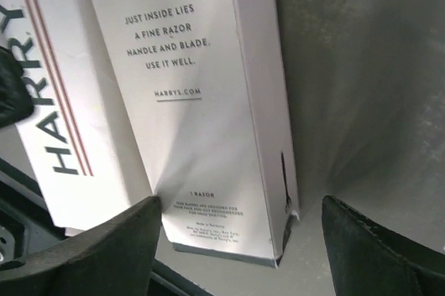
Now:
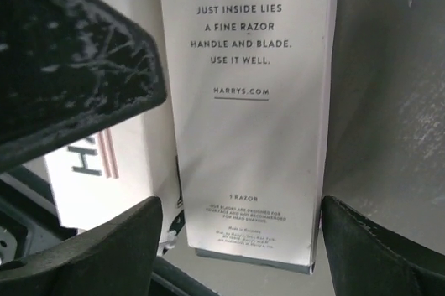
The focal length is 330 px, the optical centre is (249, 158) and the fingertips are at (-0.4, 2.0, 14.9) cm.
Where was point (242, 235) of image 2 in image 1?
[209, 230]
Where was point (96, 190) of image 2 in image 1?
[78, 189]
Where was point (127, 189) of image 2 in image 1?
[103, 186]
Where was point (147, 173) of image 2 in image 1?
[118, 170]
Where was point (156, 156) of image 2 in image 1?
[124, 154]
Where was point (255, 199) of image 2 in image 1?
[212, 196]
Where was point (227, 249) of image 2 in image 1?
[199, 243]
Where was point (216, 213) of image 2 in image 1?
[182, 209]
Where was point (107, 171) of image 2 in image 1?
[82, 170]
